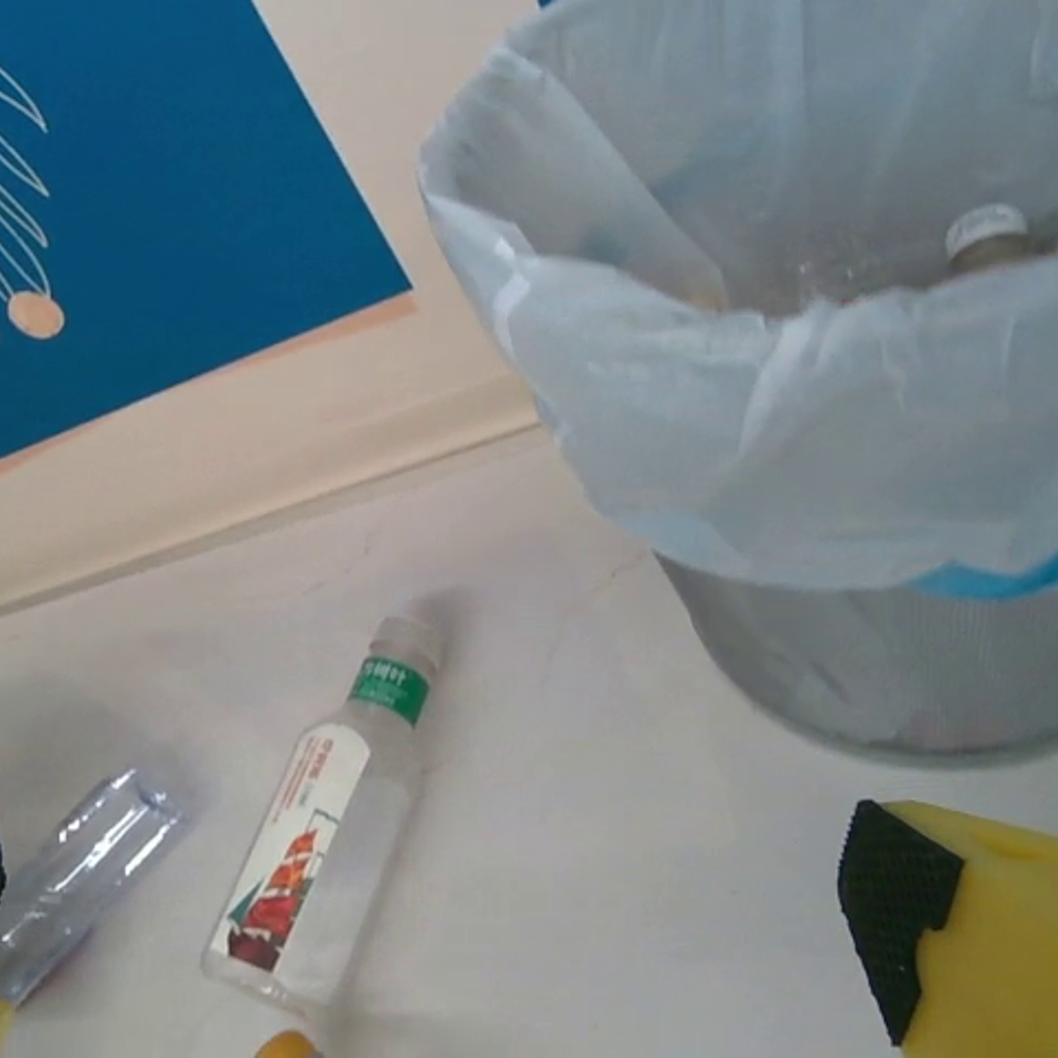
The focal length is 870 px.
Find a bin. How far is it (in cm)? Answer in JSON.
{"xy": [854, 640], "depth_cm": 29.0}
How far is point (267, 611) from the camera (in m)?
0.61
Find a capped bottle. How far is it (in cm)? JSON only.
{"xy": [986, 232], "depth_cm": 36.3}
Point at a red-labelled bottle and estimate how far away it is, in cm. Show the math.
Pixel: (325, 849)
Edges: (262, 996), (422, 623)
Size in the image = √((422 - 262)² + (996 - 623)²) = 406 px
Physical size ≈ 20.1 cm
Distance = focal length · physical size / size in the image = 870 · 20.1 / 406 = 43.1 cm
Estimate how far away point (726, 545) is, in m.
0.24
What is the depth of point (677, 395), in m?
0.20
